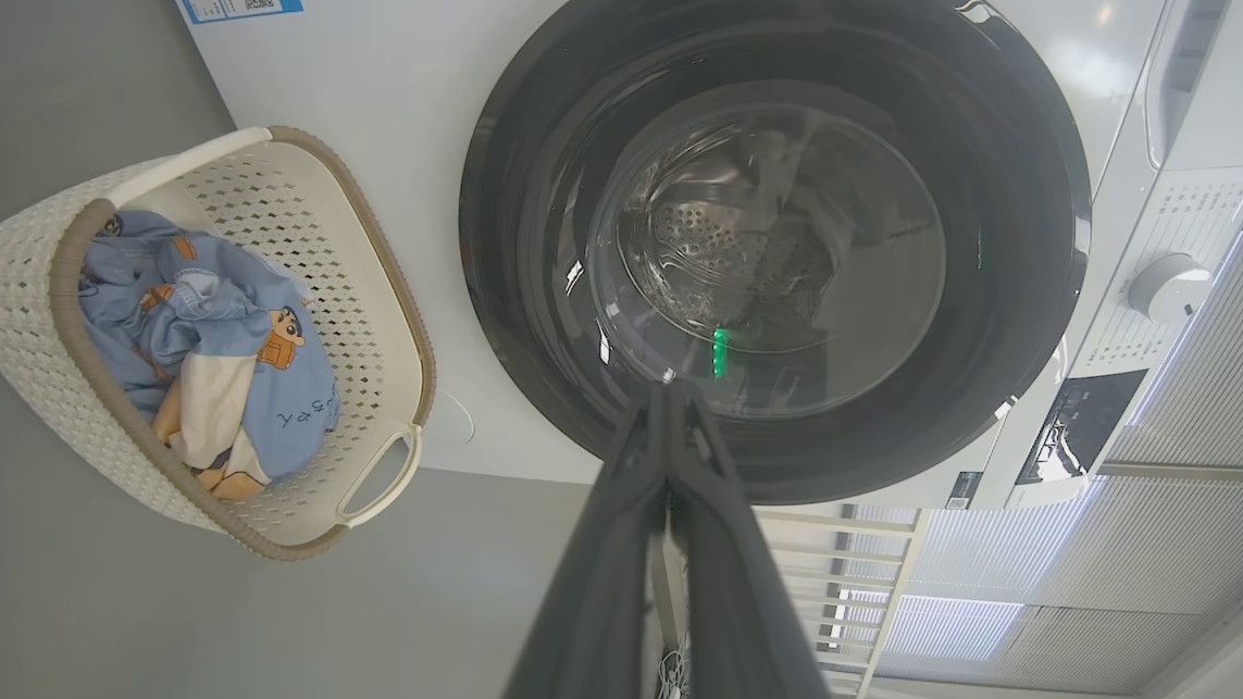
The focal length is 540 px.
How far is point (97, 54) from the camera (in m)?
0.338
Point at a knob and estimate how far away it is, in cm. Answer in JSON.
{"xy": [1171, 285], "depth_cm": 39.3}
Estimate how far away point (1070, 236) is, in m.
0.354
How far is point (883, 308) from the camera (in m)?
0.460
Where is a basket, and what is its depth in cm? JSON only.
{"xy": [262, 190], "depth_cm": 40.2}
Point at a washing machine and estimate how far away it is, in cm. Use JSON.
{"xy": [828, 171], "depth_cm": 41.7}
